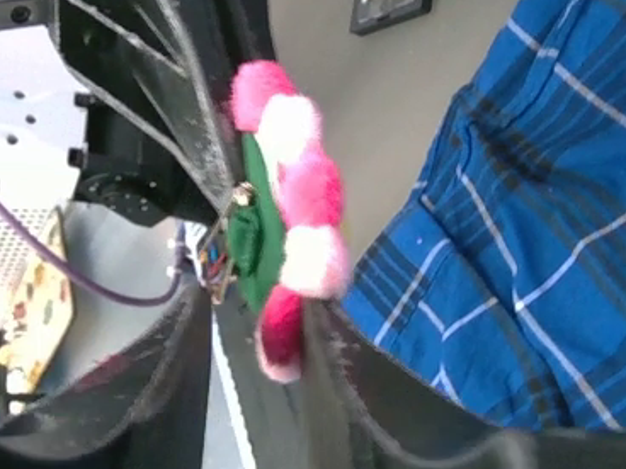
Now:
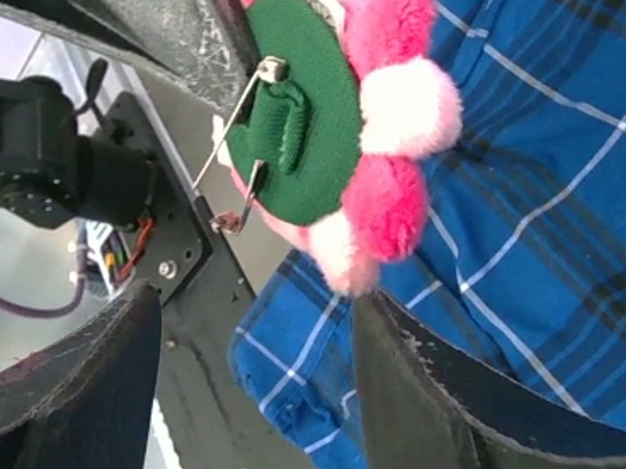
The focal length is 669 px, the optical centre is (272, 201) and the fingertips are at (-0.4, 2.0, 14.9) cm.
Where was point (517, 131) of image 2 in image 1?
[580, 153]
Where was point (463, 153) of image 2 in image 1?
[526, 174]
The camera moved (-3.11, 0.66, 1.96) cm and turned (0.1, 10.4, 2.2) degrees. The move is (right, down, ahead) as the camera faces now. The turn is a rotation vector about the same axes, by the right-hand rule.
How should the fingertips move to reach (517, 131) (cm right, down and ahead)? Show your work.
In image 1: (580, 153)
Lens distortion: small
Corrected for the turn = (580, 153) rotated by (-0.1, -10.4, -2.2) degrees = (441, 148)
Parallax in x = 441 - 517 = -76 px
Pixels from centre = 441 - 272 = 169 px
Depth = (focal length * move right - pixels from centre * move ahead) / parallax = (669 * (-3.11) - 169 * 1.96) / (-76) = (-2080.59 - 331.24) / (-76) = -2411.83 / (-76) = 31.7 cm
Right of the camera = (x - centre x) * depth / focal length = (517 - 272) * 31.7 / 669 = 11.6 cm
Down from the camera = (y - centre y) * depth / focal length = (131 - 201) * 31.7 / 669 = -3.3 cm
From the fingertips = (right, down, depth) - fingertips = (11.6, -3.3, 31.7) - (-0.4, 2.0, 14.9) = (12.0, -5.3, 16.8) cm
Between the fingers? no
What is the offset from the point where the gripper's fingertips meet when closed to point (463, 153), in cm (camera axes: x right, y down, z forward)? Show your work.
In image 1: (526, 174)
Lens distortion: small
Corrected for the turn = (526, 174) rotated by (-0.1, -10.4, -2.2) degrees = (394, 169)
Parallax in x = 394 - 463 = -69 px
Pixels from centre = 394 - 272 = 122 px
Depth = (focal length * move right - pixels from centre * move ahead) / parallax = (669 * (-3.11) - 122 * 1.96) / (-69) = (-2080.59 - 239.12) / (-69) = -2319.71 / (-69) = 33.6 cm
Right of the camera = (x - centre x) * depth / focal length = (463 - 272) * 33.6 / 669 = 9.6 cm
Down from the camera = (y - centre y) * depth / focal length = (153 - 201) * 33.6 / 669 = -2.4 cm
From the fingertips = (right, down, depth) - fingertips = (9.6, -2.4, 33.6) - (-0.4, 2.0, 14.9) = (10.0, -4.4, 18.7) cm
Between the fingers? no
